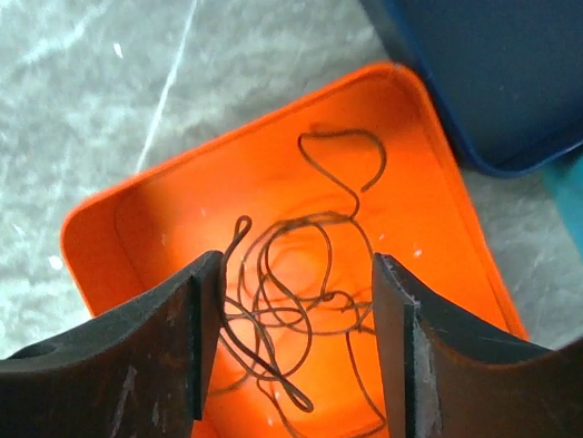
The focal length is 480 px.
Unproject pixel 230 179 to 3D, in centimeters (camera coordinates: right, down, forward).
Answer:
(-3.4, -2.2, 27.3)

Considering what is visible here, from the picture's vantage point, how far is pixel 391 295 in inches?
4.26

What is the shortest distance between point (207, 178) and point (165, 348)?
0.623 feet

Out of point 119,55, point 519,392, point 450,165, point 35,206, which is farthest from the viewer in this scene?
point 35,206

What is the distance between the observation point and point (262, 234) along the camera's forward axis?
0.277 meters

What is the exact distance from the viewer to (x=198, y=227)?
280mm

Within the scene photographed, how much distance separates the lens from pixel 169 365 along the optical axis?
3.72 inches

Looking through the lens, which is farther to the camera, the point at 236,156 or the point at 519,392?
the point at 236,156

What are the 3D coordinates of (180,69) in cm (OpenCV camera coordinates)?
(-6.1, -8.3, 26.9)

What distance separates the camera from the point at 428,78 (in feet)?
0.649

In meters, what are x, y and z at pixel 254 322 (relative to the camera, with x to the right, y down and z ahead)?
(-0.021, 0.060, 0.286)

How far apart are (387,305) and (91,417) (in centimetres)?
7.0

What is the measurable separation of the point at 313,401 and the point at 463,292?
109 millimetres

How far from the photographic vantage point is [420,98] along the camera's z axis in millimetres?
207

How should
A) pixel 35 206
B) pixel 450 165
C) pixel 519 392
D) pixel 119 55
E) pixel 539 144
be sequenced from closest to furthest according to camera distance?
1. pixel 519 392
2. pixel 450 165
3. pixel 539 144
4. pixel 119 55
5. pixel 35 206

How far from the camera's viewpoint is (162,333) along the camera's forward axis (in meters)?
0.091

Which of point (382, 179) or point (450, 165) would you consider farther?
point (382, 179)

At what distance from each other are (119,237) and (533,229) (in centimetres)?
23.5

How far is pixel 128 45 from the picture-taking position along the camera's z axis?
10.63 inches

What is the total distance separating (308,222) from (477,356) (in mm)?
206

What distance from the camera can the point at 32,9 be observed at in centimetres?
27.3

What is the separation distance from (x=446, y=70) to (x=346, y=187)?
8.2cm

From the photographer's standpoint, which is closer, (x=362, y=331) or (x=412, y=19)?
(x=412, y=19)
